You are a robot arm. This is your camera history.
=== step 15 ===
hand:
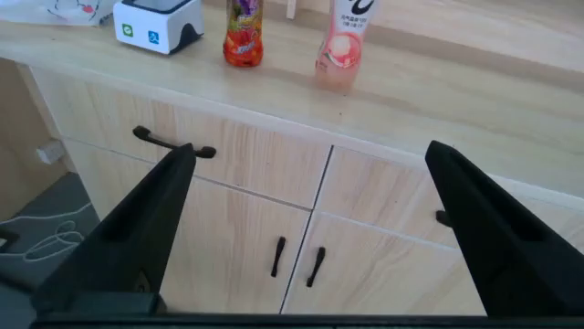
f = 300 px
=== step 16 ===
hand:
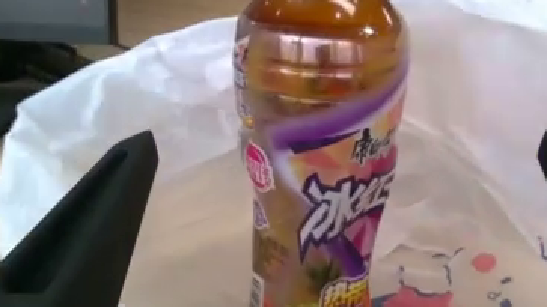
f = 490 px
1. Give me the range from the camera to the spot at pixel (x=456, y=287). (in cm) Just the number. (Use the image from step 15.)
53.4
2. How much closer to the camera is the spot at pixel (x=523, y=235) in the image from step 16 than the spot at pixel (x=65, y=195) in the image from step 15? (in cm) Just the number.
112.1
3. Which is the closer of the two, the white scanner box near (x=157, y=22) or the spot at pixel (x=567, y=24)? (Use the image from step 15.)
white scanner box near (x=157, y=22)
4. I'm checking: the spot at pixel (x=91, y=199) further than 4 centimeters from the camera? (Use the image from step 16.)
yep
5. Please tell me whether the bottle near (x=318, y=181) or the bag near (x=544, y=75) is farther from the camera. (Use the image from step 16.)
bag
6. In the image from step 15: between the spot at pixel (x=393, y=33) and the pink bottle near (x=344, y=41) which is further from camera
spot at pixel (x=393, y=33)
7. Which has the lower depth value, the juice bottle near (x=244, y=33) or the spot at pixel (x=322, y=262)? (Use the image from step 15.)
juice bottle near (x=244, y=33)
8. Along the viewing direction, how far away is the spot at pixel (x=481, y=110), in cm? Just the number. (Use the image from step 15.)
49.8
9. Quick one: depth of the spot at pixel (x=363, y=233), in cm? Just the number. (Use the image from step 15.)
48.7
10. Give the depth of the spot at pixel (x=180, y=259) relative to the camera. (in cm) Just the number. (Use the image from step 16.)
32.6
